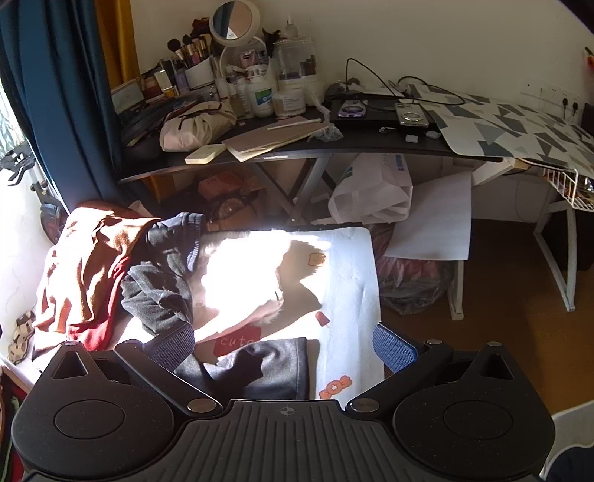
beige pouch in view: true
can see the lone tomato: false
